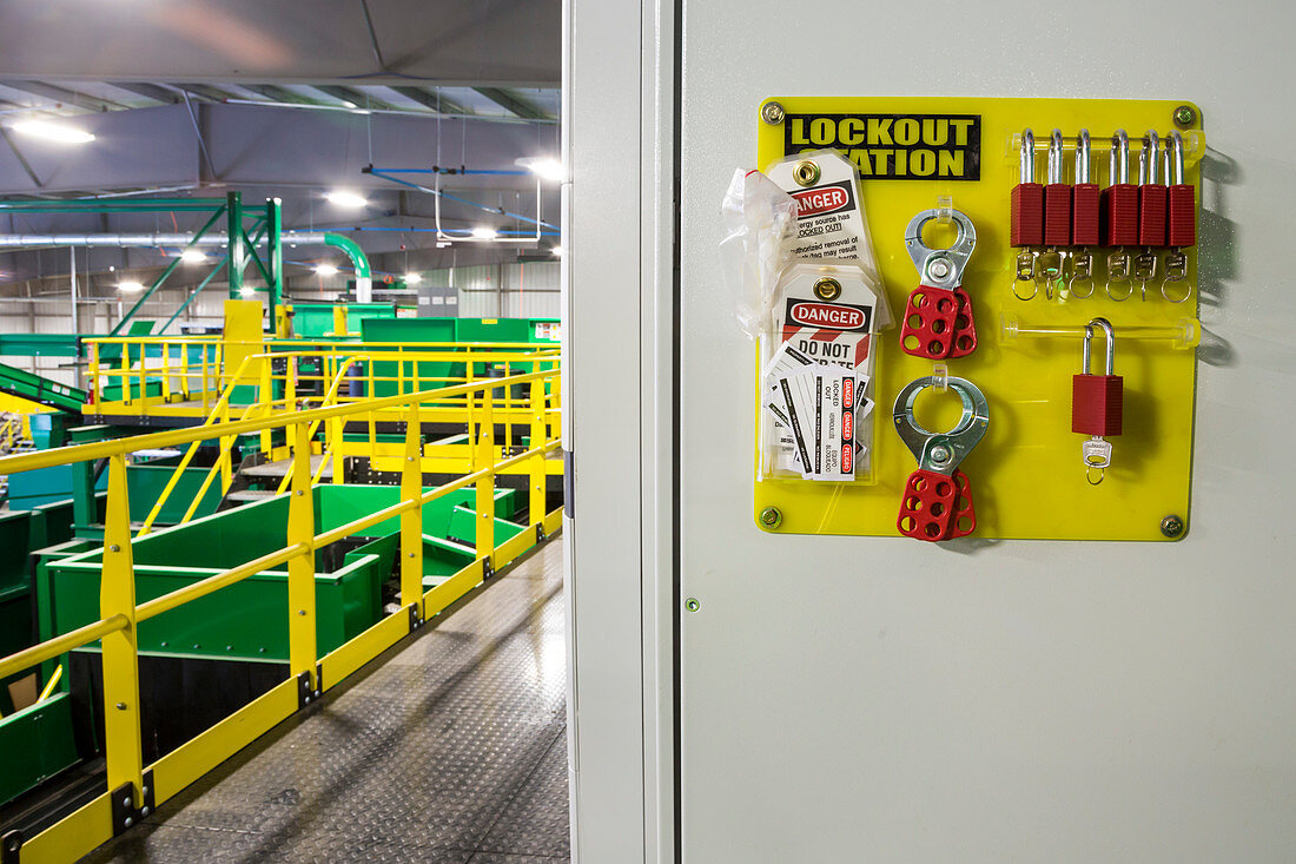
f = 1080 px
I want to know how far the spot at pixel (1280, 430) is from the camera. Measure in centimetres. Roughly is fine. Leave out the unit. 84
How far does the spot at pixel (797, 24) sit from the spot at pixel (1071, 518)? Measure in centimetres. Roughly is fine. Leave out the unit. 44
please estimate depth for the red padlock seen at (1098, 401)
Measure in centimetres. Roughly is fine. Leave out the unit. 81
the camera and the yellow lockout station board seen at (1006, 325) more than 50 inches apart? No
